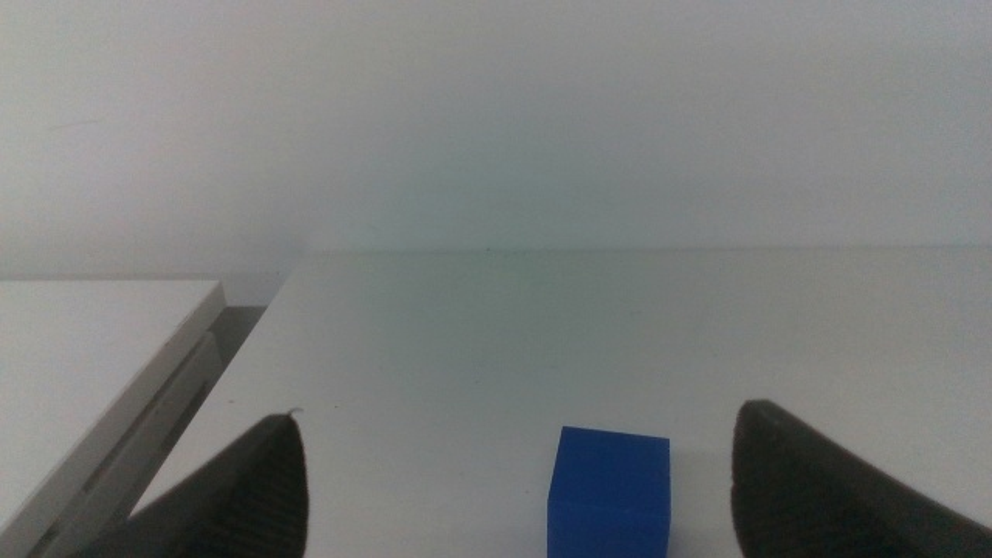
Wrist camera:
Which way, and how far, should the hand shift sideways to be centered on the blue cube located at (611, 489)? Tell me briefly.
0.045 meters to the right, approximately.
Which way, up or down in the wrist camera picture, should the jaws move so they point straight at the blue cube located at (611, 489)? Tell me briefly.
Direction: down.
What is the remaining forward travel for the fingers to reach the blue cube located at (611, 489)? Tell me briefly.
Approximately 0.144 meters.
